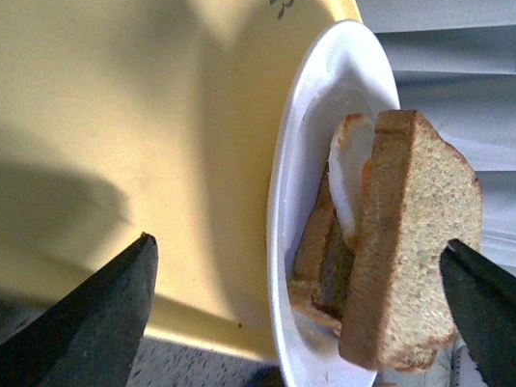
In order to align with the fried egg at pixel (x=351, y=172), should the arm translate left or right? Right!
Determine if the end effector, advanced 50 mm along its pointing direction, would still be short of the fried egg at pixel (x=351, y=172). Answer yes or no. yes
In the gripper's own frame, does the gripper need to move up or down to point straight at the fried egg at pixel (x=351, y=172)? Down
